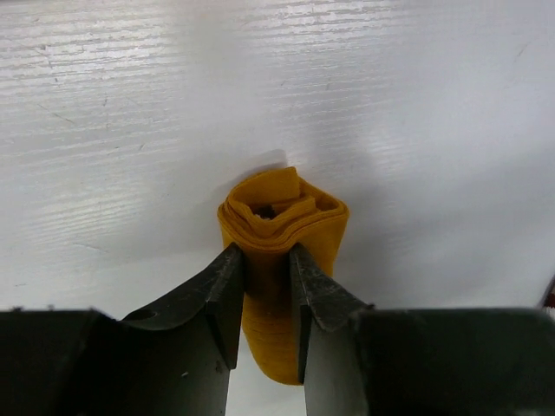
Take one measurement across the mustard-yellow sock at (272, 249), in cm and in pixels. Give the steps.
True size ≈ 8.3 cm
Opposite edges: (246, 337), (296, 171)
Size in pixels = √((296 - 246)² + (337 - 171)²) = 173 px
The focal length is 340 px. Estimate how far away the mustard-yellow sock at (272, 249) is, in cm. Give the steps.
Depth = focal length · true size / size in pixels = 340 · 8.3 / 173 = 16.3 cm
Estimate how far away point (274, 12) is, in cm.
13.5
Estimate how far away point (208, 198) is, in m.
0.163
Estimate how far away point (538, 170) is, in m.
0.187
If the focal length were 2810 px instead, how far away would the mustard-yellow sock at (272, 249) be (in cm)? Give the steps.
Depth = focal length · true size / size in pixels = 2810 · 8.3 / 173 = 134.8 cm
